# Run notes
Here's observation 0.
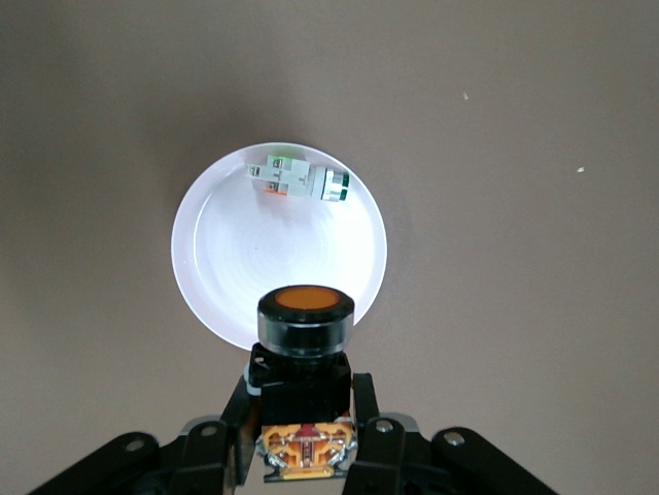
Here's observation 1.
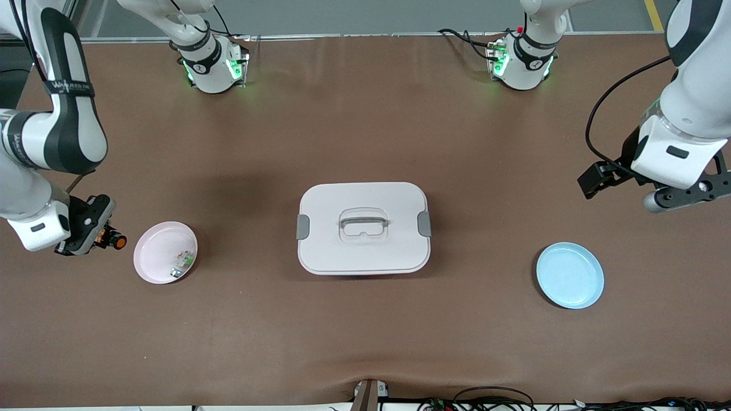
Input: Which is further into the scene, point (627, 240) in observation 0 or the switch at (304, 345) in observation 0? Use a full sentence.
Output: Comparing point (627, 240) in observation 0 with the switch at (304, 345) in observation 0, the object at greater depth is point (627, 240) in observation 0.
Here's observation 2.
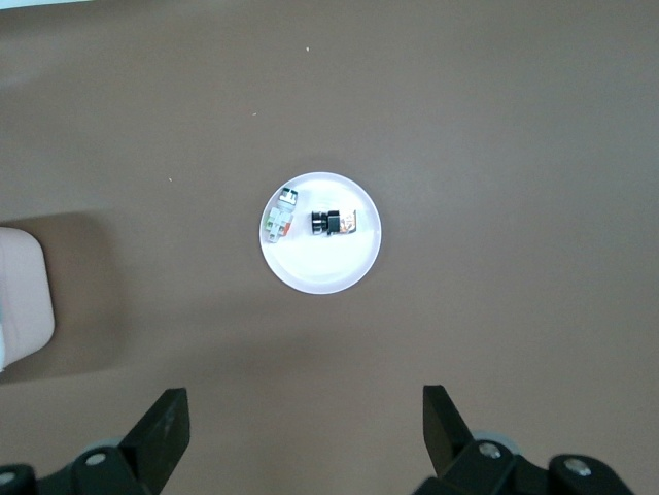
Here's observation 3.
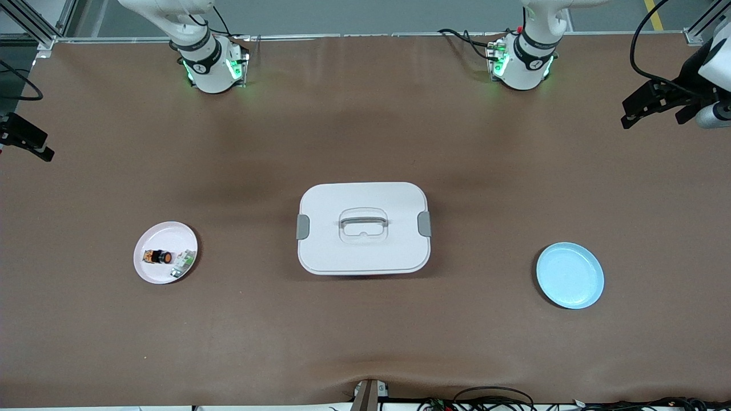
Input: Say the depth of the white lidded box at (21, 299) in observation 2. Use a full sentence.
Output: The z-distance from the camera to the white lidded box at (21, 299) in observation 2 is 21.7 in.
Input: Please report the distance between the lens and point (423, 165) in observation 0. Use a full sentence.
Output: The range from the camera to point (423, 165) in observation 0 is 14.0 in.
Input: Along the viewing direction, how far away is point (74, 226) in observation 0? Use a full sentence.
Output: In camera coordinates, point (74, 226) in observation 0 has a depth of 13.6 in.
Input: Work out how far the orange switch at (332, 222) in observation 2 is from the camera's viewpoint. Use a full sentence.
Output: From the look of it, the orange switch at (332, 222) in observation 2 is 23.5 in from the camera.
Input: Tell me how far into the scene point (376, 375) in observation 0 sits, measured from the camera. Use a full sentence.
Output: Point (376, 375) in observation 0 has a depth from the camera of 15.1 in.
